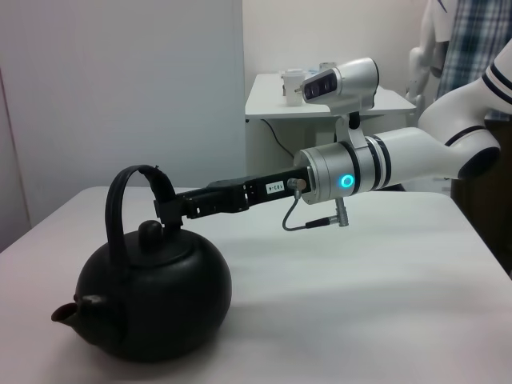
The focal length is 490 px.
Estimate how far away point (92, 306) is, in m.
0.348
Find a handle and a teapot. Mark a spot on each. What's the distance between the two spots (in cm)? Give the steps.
Handle: pixel (161, 184), depth ≈ 42.5 cm
Teapot: pixel (152, 299), depth ≈ 37.4 cm
Offset across the image ≈ 8.9 cm
Depth offset = 42.5 - 37.4 = 5.1 cm
Total distance = sqrt(offset across the image^2 + depth offset^2) = sqrt(8.9^2 + 5.1^2) = 10.3 cm
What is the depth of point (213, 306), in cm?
40.1
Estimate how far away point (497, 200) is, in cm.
118.9
